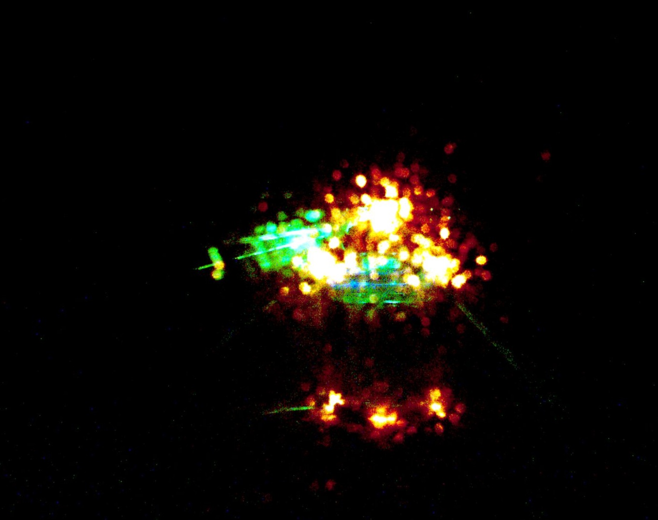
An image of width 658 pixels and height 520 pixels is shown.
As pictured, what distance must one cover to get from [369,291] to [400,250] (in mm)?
709

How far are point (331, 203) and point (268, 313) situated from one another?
2497 millimetres

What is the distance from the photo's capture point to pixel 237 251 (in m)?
20.9

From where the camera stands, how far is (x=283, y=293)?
33.7ft

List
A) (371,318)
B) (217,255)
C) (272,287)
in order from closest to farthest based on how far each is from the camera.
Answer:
(371,318), (272,287), (217,255)

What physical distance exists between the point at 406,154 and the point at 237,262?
15079 millimetres

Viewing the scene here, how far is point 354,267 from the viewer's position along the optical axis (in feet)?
21.6

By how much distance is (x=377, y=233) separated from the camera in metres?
6.50

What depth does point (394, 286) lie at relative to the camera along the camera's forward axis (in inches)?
254

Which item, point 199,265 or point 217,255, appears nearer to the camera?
point 199,265

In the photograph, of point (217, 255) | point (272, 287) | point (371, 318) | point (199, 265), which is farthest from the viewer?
point (217, 255)

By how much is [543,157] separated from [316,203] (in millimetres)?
21957

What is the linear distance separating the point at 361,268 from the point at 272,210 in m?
24.5

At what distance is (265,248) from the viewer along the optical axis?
2498cm

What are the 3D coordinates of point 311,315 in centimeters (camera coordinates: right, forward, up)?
(-29, 802, -91)

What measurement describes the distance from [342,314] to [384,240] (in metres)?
1.19

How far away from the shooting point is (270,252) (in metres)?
26.4

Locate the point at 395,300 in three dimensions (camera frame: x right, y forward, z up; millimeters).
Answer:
(910, 6499, -555)

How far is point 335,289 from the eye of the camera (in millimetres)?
6555

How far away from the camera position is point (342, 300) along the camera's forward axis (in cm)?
660

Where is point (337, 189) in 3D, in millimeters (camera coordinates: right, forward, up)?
(112, 6508, 969)
